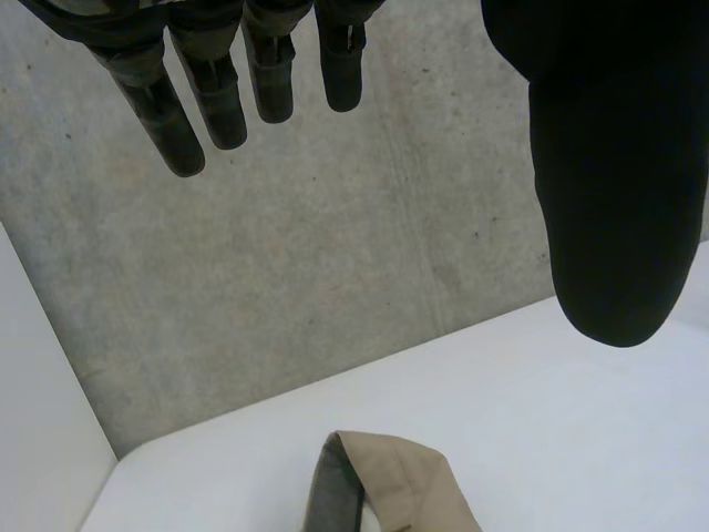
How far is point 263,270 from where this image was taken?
2.229 ft

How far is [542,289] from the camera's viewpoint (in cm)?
77.8

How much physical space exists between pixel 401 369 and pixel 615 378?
0.962 ft

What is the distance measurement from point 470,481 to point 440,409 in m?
0.130

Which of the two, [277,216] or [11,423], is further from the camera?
[277,216]

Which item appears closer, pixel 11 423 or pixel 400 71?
pixel 11 423

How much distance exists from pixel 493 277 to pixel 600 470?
15.66 inches

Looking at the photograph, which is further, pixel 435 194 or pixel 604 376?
pixel 435 194

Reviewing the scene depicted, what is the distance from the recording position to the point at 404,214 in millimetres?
704

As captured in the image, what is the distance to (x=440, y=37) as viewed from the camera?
66.0 centimetres

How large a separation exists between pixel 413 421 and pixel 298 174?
0.389 m

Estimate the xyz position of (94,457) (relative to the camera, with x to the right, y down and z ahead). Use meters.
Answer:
(-0.376, 0.271, 0.621)

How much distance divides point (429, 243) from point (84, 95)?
546 millimetres

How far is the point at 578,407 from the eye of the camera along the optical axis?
1.593 ft

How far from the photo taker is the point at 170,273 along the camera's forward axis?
25.77 inches

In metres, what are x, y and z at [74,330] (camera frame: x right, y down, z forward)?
(-0.420, 0.092, 0.646)

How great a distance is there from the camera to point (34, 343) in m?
0.580

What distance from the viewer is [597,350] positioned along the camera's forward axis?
22.82 inches

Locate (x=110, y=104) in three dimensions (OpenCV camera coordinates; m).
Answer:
(-0.340, -0.229, 0.598)

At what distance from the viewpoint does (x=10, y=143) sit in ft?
1.921

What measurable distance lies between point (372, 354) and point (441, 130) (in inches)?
15.11
